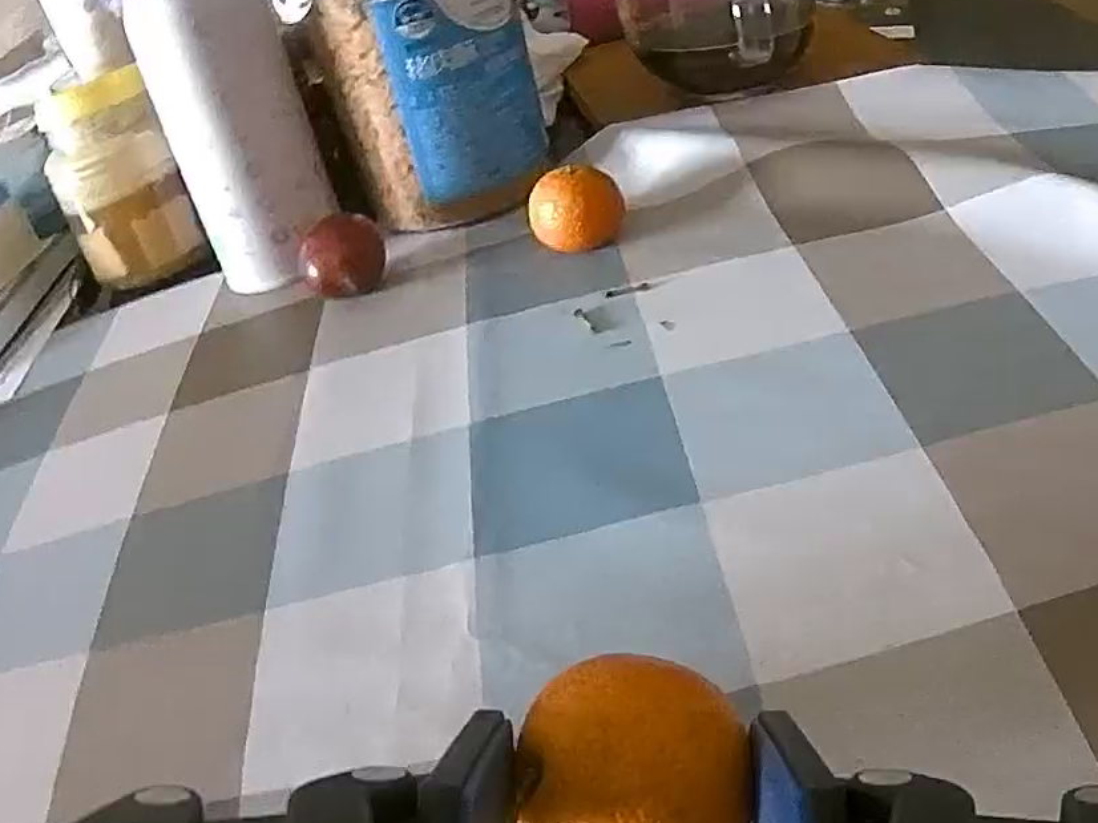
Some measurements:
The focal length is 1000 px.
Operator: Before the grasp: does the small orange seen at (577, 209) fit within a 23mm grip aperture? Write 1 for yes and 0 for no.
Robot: 0
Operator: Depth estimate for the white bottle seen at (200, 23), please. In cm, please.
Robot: 34.7
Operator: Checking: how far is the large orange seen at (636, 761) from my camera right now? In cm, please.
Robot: 12.3
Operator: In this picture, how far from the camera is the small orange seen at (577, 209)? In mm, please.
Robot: 373
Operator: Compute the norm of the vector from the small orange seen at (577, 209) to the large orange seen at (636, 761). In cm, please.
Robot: 28.9
